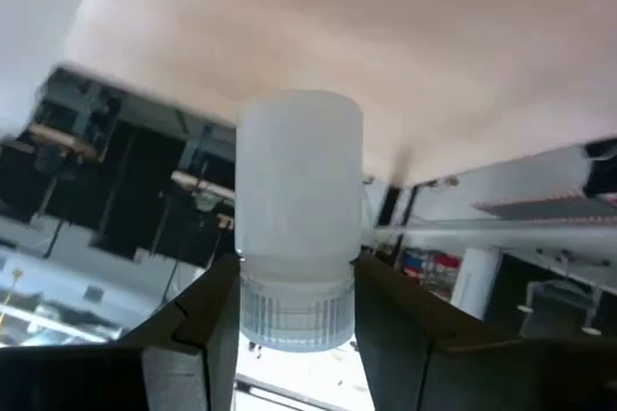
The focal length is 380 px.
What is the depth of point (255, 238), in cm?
10.4
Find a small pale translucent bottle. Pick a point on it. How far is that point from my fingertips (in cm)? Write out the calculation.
Where the fingertips would meet: pixel (290, 272), depth ≈ 11.0 cm
Small pale translucent bottle: pixel (300, 192), depth ≈ 10.1 cm
Ahead = object depth - fingertip depth = 10.1 - 11.0 = -0.9 cm
Right of the fingertips ≈ 0.2 cm
Down from the fingertips ≈ -2.3 cm
Distance = √(ahead² + right² + down²) = √((-0.9)² + 0.2² + (-2.3)²) = 2.5 cm
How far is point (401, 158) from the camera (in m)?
0.207
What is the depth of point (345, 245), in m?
0.101
